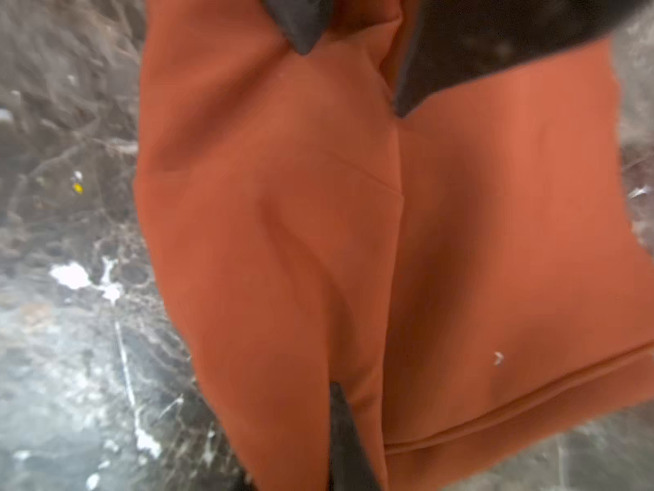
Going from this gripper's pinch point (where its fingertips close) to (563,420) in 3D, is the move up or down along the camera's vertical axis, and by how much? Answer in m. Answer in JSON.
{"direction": "down", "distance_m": 0.028}

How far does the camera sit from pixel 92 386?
0.081 metres

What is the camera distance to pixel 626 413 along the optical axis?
0.560 ft

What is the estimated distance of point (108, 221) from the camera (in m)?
0.085

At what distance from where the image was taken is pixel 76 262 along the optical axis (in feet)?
0.267

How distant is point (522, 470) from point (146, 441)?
0.168 metres

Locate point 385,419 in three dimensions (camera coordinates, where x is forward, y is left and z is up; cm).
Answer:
(10.8, -2.2, -6.2)

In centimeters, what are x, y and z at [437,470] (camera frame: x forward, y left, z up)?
(11.6, -4.4, -8.5)

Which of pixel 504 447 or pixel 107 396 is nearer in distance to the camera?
pixel 107 396

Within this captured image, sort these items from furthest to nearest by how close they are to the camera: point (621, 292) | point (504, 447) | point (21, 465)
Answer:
point (621, 292) > point (504, 447) > point (21, 465)

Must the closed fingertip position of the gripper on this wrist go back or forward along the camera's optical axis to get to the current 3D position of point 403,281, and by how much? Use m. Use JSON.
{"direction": "forward", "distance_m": 0.021}

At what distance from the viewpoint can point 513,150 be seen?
5.23 inches

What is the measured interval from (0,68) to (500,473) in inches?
9.59

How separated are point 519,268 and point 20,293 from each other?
187 millimetres

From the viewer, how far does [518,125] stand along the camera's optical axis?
136 millimetres

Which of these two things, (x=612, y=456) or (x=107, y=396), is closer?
(x=107, y=396)

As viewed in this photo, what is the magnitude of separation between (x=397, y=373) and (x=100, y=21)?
160 millimetres

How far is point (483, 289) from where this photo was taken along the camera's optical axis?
12.1 cm

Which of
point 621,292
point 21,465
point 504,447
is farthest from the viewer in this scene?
point 621,292

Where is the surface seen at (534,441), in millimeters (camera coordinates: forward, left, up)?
(135, -95, -84)

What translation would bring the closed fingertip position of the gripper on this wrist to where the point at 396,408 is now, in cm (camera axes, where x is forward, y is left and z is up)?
(1.5, -3.4, -0.9)

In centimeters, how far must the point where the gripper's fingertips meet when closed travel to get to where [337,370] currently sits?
1.5

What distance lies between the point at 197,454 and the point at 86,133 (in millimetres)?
107

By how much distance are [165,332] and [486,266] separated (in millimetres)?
128

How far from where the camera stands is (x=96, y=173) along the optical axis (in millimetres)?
85

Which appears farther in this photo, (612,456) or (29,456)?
(612,456)

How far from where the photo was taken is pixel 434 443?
11.4cm
